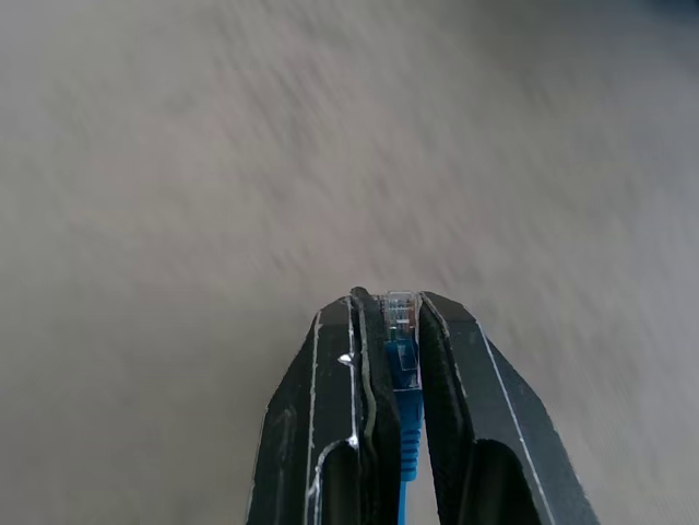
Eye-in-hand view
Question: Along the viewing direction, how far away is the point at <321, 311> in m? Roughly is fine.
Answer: 0.08

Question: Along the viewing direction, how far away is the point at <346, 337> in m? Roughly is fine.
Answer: 0.07

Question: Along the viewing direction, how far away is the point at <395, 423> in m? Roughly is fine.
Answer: 0.06

